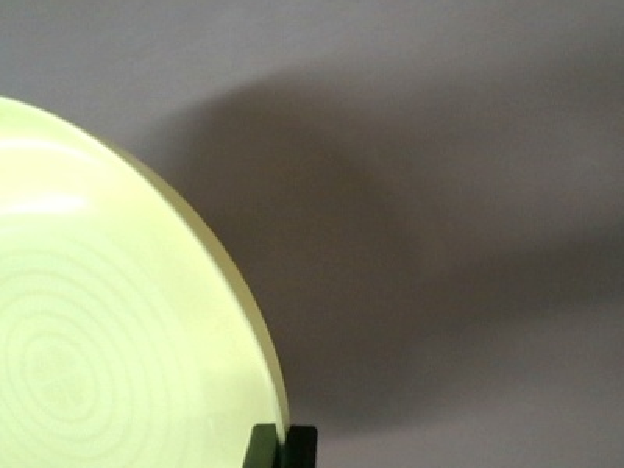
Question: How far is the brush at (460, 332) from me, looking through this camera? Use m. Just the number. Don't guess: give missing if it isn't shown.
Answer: missing

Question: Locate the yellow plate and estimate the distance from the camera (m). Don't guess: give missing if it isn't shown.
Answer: (44, 336), 0.194m

